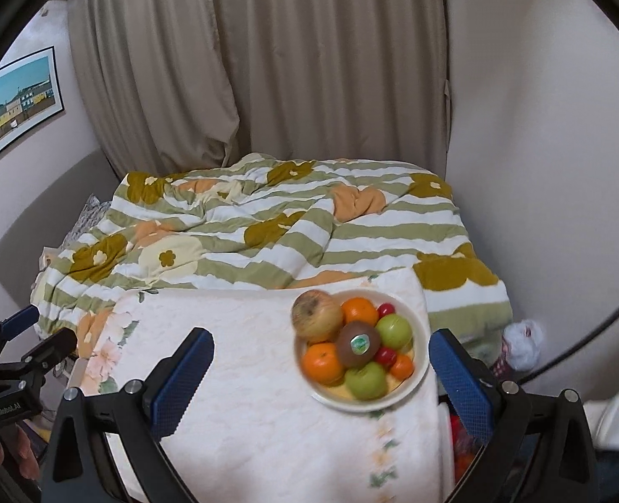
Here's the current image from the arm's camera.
Query: Estimate the camera's range to pixel column 141, row 124. [cm]
Result: 117.8
Query: How far do you reckon pixel column 312, row 148 is from pixel column 141, row 124, in cm?
Result: 107.7
Query: Find the real distance, not the image one, between pixel column 223, row 303 and pixel column 240, row 198. [cm]
Result: 74.1
Query: Could you estimate how far pixel column 240, row 198 is from the camera, in cm?
Result: 110.5
Query: Estimate depth: pixel column 492, row 277. [cm]
Result: 51.1
Query: Give the depth of pixel column 312, row 148 relative to the camera. [cm]
Result: 140.3
